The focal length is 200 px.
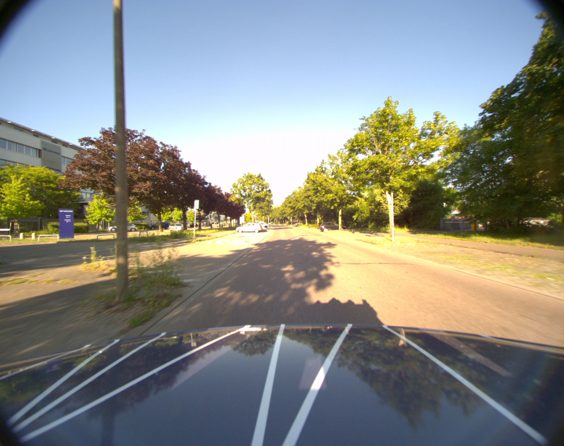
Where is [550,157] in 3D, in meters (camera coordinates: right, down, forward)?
(12.41, -3.14, 9.20)

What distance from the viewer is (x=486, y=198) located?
570 inches

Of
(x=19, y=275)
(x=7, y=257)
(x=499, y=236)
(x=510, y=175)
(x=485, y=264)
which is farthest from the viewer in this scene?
(x=499, y=236)

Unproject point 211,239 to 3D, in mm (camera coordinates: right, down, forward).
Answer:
(-6808, 1304, 18922)

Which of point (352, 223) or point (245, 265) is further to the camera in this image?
point (352, 223)

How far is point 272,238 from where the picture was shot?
20.5 metres

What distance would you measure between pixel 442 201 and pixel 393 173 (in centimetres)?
2464

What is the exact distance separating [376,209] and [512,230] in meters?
16.7

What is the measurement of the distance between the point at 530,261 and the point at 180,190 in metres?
30.8

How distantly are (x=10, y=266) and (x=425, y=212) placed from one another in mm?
35332

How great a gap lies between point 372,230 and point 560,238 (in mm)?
17080

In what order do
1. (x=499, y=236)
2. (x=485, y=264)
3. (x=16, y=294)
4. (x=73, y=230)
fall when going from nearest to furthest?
(x=16, y=294)
(x=485, y=264)
(x=499, y=236)
(x=73, y=230)

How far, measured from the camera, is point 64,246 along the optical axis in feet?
41.6

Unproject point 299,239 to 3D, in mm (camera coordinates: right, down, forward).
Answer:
(1526, 1351, 18458)

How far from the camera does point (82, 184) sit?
18.0 meters

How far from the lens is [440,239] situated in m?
15.7

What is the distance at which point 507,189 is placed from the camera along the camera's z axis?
1396 cm

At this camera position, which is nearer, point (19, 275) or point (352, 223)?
point (19, 275)

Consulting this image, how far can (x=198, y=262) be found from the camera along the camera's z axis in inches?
332

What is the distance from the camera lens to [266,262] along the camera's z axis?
8.52m

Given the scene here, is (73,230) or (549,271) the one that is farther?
(73,230)

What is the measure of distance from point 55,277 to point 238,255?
631cm

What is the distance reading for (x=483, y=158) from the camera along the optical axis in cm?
1598
